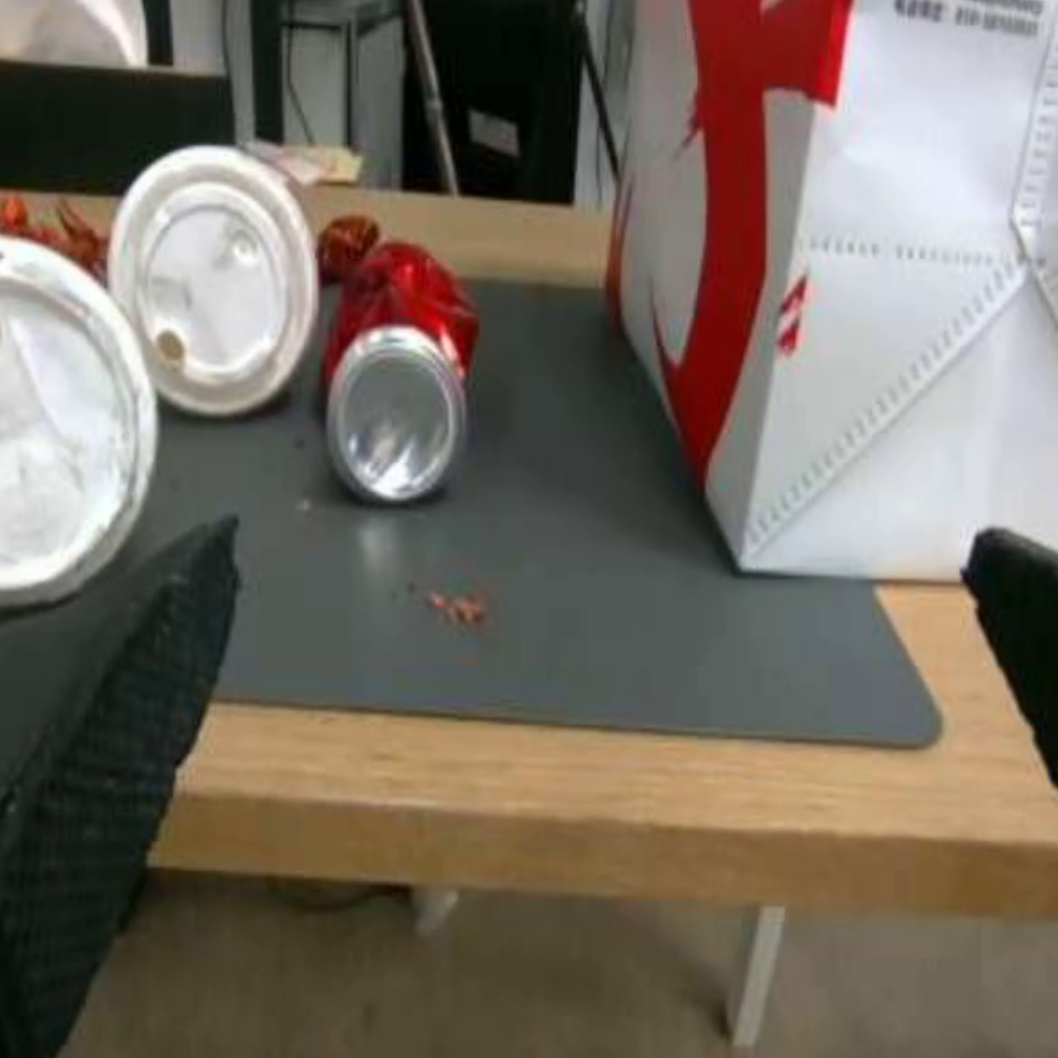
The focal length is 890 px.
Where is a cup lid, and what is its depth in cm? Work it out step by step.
Location: (397, 408)
Endpoints: (328, 415), (465, 415)
Size in the image = 465 - 328 = 137 px
Physical size ~ 5.3 cm
Depth = focal length * physical size / size in the image = 890 * 5.3 / 137 = 34.4 cm
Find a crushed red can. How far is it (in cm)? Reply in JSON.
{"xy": [405, 330], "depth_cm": 34.5}
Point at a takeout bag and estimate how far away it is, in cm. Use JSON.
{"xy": [993, 121], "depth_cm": 29.3}
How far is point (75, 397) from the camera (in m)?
0.283
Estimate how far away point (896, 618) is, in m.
0.327
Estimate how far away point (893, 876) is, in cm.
24.3
